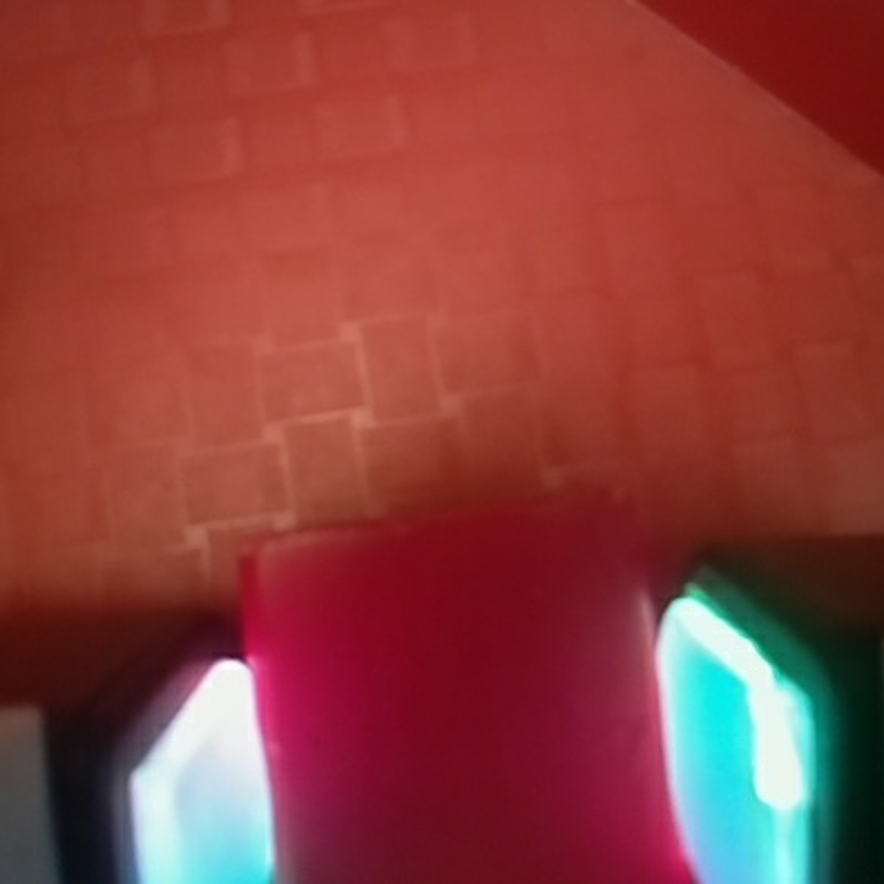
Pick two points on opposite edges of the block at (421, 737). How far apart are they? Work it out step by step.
True size ≈ 2.9 cm
Edge pixels: (269, 761), (659, 702)
Size in pixels = √((659 − 269)² + (761 − 702)²) = 394 px
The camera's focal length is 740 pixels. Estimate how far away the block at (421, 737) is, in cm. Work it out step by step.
Distance = focal length × true size ÷ size in pixels = 740 × 2.9 ÷ 394 = 5.4 cm
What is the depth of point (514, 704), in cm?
5.3
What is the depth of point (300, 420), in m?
0.069
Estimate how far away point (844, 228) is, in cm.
7.5
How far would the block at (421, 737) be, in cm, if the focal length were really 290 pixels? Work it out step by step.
Distance = focal length × true size ÷ size in pixels = 290 × 2.9 ÷ 394 = 2.1 cm
